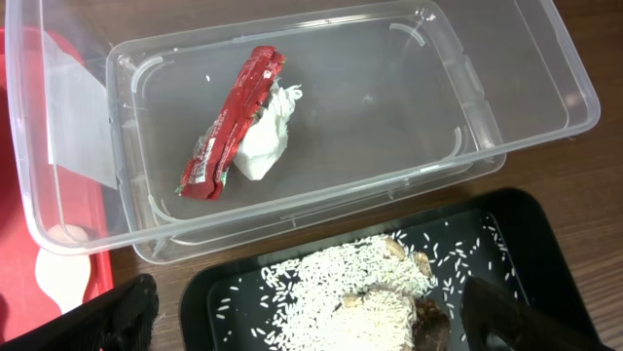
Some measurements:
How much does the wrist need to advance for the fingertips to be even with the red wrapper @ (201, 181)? 11.4 cm
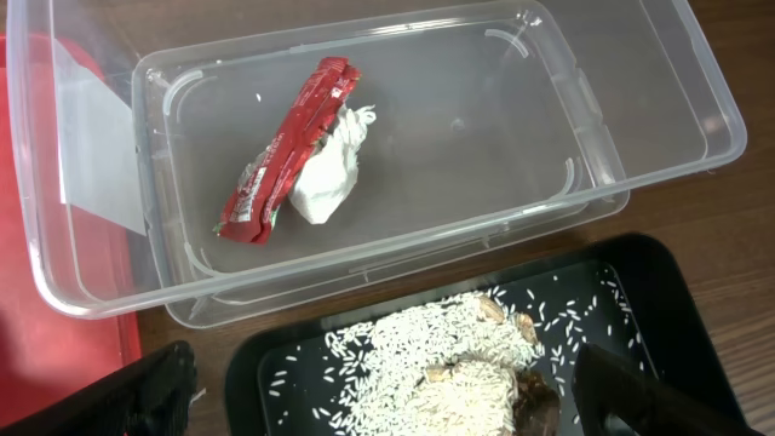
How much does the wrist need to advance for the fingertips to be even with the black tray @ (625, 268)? 15.4 cm
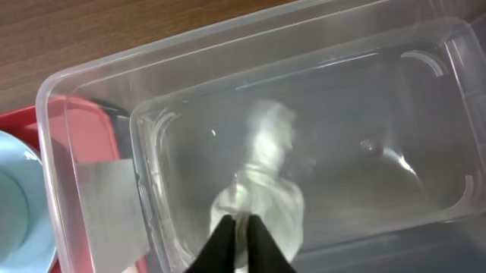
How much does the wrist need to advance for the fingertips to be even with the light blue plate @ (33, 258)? 9.4 cm
